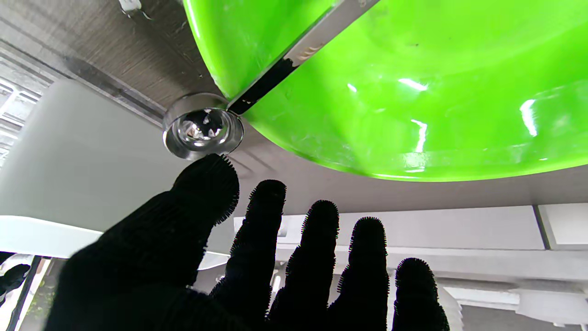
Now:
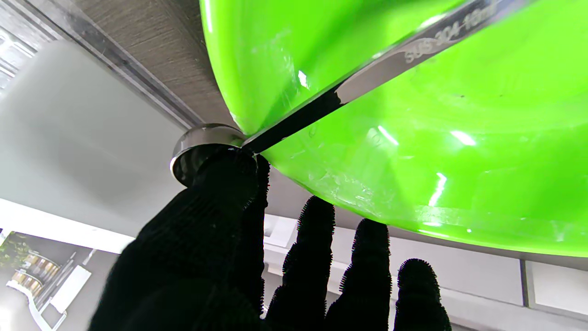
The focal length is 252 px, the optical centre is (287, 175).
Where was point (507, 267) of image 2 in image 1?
[521, 215]
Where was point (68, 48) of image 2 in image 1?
[68, 84]
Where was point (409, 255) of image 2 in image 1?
[423, 224]
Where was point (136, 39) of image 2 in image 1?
[127, 66]
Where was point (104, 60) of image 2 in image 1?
[102, 92]
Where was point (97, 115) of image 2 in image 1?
[105, 138]
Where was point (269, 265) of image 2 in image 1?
hidden
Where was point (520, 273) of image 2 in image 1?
[535, 218]
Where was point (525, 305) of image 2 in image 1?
[547, 248]
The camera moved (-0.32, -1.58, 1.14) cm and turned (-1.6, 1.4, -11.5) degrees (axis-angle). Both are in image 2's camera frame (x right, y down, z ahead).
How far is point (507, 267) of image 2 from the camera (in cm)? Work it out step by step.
Match in image 1: (521, 215)
Lens distortion: small
Without the rotation = (521, 215) rotated by (1.6, -1.4, 11.5) degrees = (497, 251)
Shift in y = 251 - 267 = -16 px
Pixels from centre = 251 - 175 = 76 px
Depth = (focal length × move down - pixels from centre × move ahead) / shift = (252 × (-1.58) - 76 × 1.14) / (-16) = (-398.16 - 86.64) / (-16) = -484.8 / (-16) = 30.3 cm
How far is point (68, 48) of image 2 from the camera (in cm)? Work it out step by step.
Match in image 1: (68, 84)
Lens distortion: small
Without the rotation = (68, 84) rotated by (1.6, -1.4, 11.5) degrees = (78, 30)
Shift in y = 30 - 48 = -18 px
Pixels from centre = 30 - 175 = -145 px
Depth = (focal length × move down - pixels from centre × move ahead) / shift = (252 × (-1.58) - (-145) × 1.14) / (-18) = (-398.16 - (-165.3)) / (-18) = -232.86 / (-18) = 12.9 cm
